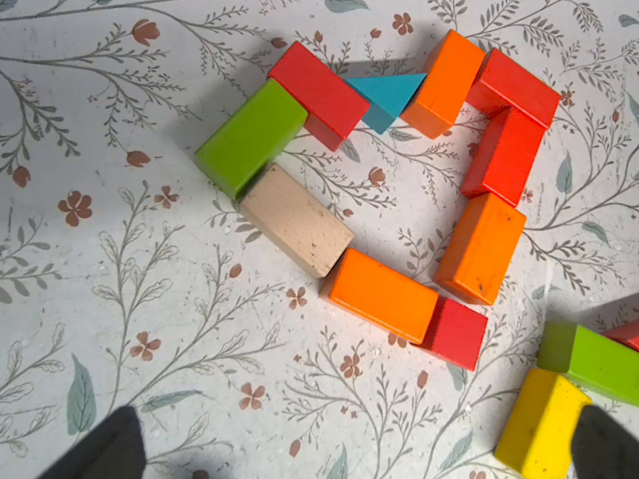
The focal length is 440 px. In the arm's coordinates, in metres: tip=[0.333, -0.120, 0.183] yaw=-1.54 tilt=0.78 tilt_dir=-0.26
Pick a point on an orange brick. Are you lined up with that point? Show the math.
Orange brick: pixel (476, 261)
Where the gripper would land, going straight down: (274, 352)
Offset right in the image ≈ 0.115 m
Offset up in the image ≈ 0.047 m
Image right, in the arm's axes = (cos(yaw), sin(yaw)) = (cos(-1.54), sin(-1.54)) = (0.031, -1.000)
Image up, in the arm's axes = (-sin(yaw), cos(yaw)) = (1.000, 0.031)
Move = offset right × image right + offset up × image up = 0.115 × (0.031, -1.000) + 0.047 × (1.000, 0.031) = (0.051, -0.114) m
New position = tip + move = (0.333, -0.120) + (0.051, -0.114) = (0.384, -0.234) m
Length of the move = √(0.051² + (-0.114)²) = 0.125 m
Lined up (within 0.02 m)? 0.125 ≥ 0.02, so no
